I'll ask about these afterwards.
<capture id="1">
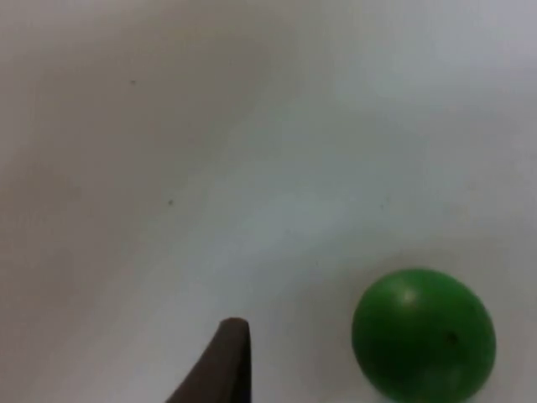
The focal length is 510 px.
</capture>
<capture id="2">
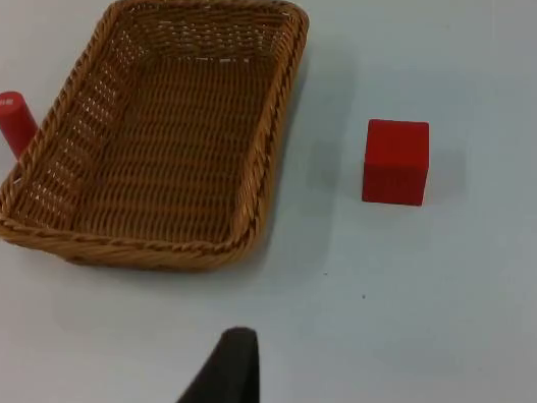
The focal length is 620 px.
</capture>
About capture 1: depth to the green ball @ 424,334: 0.167m
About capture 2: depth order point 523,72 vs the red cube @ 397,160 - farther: point 523,72
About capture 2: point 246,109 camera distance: 0.590m
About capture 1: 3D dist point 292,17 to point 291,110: 0.045m
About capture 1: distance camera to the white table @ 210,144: 0.214m
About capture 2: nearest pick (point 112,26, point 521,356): point 521,356
